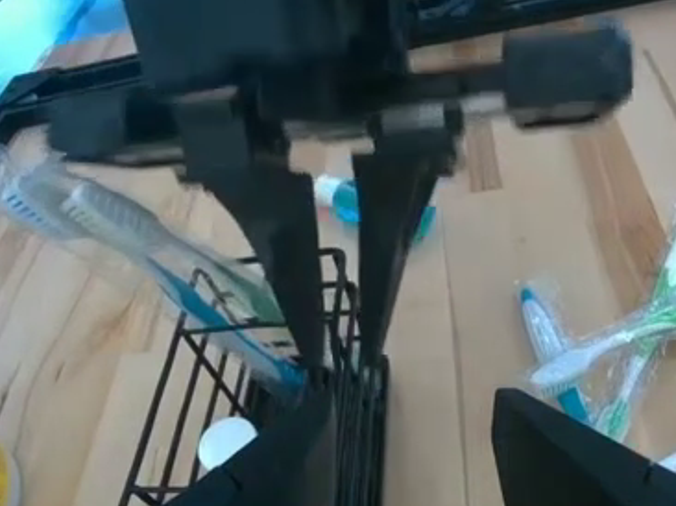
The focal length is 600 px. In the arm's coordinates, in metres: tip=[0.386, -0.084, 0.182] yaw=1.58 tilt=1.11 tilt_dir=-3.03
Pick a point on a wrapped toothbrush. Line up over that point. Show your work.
Wrapped toothbrush: at (141, 248)
Going straight down, the gripper lands: below the picture
Gap right in the picture ≈ -0.097 m
Gap up in the picture ≈ 0.099 m
Picture right, in the arm's axes = (cos(yaw), sin(yaw)) = (cos(1.58), sin(1.58)) = (-0.009, 1.000)
Picture up, in the arm's axes = (-sin(yaw), cos(yaw)) = (-1.000, -0.009)
Move = gap right × picture right + gap up × picture up = -0.097 × (-0.009, 1.000) + 0.099 × (-1.000, -0.009) = (-0.098, -0.098) m
New position = tip + move = (0.386, -0.084) + (-0.098, -0.098) = (0.288, -0.182) m
Distance to move = √((-0.098)² + (-0.098)²) = 0.139 m
Lined up before moving (within 0.02 m)? 0.139 ≥ 0.02, so no
